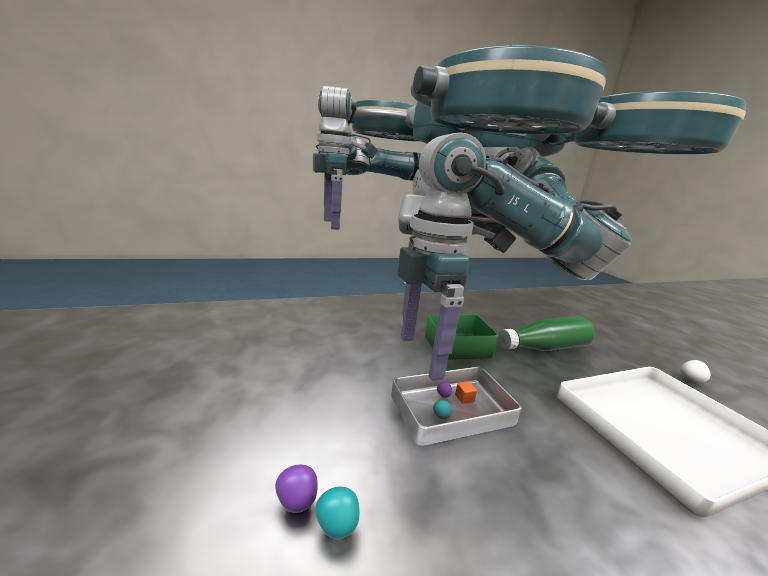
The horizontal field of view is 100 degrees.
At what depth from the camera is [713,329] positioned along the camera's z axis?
0.759 m

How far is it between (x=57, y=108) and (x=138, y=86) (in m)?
0.673

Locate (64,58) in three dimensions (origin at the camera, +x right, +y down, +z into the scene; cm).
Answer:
(-265.7, -190.8, 270.7)

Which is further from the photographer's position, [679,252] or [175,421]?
[679,252]

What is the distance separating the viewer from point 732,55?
3387 mm

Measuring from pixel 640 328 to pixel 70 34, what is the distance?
4282mm

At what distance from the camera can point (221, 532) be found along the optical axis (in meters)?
0.262

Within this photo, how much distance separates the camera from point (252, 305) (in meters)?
0.646

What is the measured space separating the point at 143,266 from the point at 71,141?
3.978ft

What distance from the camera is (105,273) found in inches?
117.24

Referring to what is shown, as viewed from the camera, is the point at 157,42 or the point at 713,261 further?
the point at 713,261

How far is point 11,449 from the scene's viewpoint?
0.311 meters

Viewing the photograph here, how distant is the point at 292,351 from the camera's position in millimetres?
510

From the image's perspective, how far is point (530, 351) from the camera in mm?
581

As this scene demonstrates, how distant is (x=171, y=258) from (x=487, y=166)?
3996mm

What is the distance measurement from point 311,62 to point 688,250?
468.5cm

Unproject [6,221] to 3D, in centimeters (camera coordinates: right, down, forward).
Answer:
(-344.0, -60.6, 296.7)

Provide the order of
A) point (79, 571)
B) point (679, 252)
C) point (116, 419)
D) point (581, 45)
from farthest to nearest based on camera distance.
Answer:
point (581, 45) → point (679, 252) → point (116, 419) → point (79, 571)

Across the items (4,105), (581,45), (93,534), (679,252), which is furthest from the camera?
(581,45)

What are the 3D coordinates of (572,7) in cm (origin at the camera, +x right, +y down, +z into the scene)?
(227.6, -338.7, 393.1)

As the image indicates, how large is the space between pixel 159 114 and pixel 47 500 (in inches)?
148.33

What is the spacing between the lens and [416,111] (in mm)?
732
